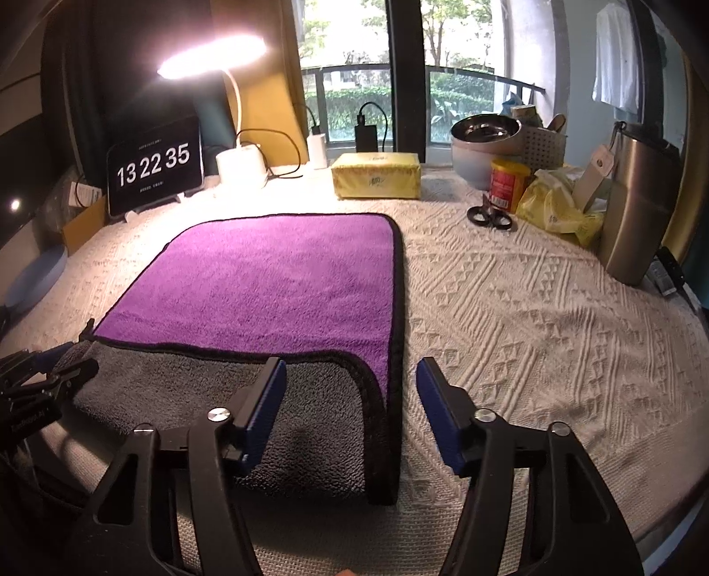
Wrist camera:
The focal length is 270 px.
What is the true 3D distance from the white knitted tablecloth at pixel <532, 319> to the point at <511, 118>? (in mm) 351 millimeters
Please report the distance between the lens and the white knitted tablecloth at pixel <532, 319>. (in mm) 171 millimeters
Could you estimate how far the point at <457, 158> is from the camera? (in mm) 370 millimeters
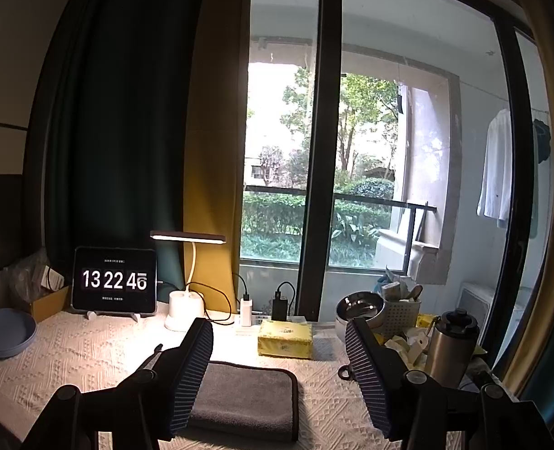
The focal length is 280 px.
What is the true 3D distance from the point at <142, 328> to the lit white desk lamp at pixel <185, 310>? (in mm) 124 millimeters
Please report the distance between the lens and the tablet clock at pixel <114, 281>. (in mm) 658 millimeters
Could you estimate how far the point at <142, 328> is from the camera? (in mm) 604 millimeters
